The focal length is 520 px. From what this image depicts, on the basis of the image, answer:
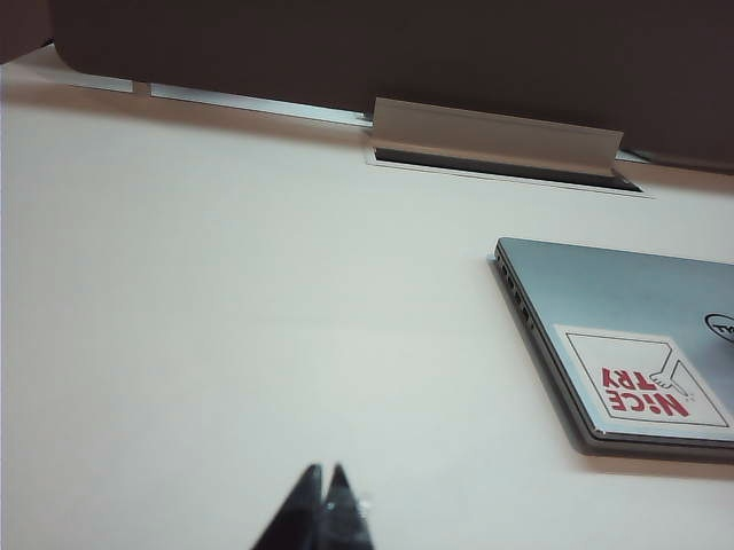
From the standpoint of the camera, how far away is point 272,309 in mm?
366

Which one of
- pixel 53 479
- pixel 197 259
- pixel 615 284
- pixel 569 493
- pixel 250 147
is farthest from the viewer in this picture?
pixel 250 147

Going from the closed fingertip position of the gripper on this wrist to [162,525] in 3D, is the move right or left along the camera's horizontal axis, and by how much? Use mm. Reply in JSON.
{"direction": "left", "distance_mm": 84}

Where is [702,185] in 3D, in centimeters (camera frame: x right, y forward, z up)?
(49.2, 79.0, 13.8)

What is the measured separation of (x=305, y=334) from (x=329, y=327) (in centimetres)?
1.9

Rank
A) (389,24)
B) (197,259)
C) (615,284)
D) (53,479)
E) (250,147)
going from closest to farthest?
(53,479) → (197,259) → (615,284) → (250,147) → (389,24)

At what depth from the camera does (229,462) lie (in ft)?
0.850

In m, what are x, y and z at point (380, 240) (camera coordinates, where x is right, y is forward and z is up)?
(0.003, 0.481, 0.034)

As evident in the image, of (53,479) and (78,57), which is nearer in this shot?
(53,479)

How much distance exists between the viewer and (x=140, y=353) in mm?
312

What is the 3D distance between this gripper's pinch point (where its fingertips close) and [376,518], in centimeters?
16.9

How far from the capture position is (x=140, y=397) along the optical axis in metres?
0.285

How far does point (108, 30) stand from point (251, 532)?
0.666 meters

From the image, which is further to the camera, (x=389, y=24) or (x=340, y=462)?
(x=389, y=24)

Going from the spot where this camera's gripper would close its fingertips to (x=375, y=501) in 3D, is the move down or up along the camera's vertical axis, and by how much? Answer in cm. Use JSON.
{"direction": "down", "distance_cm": 7.1}

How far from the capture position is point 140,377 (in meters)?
0.296

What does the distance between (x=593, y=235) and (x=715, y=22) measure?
381 millimetres

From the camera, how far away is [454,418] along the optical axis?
307 millimetres

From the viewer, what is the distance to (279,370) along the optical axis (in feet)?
1.042

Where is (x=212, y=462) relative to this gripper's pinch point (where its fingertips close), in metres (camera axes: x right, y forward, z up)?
(-0.072, 0.163, -0.054)

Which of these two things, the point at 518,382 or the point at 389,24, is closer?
the point at 518,382

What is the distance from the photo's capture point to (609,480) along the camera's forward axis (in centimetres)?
28.7

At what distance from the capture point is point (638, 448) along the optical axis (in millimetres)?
297

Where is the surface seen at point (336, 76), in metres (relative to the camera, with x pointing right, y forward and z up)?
(-0.054, 0.705, 0.271)

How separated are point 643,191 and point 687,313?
359 millimetres

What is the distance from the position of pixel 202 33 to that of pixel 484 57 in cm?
36.9

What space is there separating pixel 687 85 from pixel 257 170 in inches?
24.10
